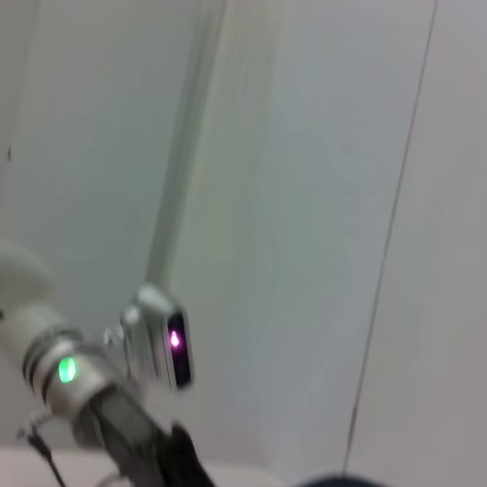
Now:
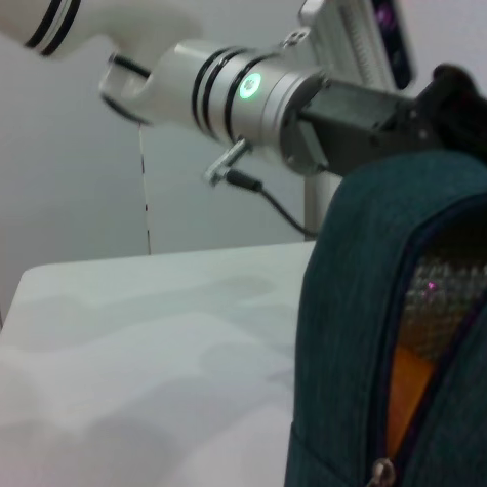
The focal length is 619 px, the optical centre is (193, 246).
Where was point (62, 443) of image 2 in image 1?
out of view
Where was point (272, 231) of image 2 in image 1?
hidden
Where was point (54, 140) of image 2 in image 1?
out of view
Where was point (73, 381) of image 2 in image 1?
out of view
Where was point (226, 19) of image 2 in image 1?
[88, 219]
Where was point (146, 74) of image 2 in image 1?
out of view
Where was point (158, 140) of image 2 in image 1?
out of view
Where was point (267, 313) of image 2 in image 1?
out of view
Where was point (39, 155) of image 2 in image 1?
out of view
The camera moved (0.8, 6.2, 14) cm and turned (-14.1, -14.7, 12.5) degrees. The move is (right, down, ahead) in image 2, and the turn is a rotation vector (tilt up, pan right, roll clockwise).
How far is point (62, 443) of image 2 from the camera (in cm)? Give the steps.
In image 1: out of view, so can't triangulate
Estimated depth ≈ 37.3 cm
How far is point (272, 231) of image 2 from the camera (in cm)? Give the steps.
In image 1: hidden, so can't triangulate
Estimated depth ≈ 151.7 cm
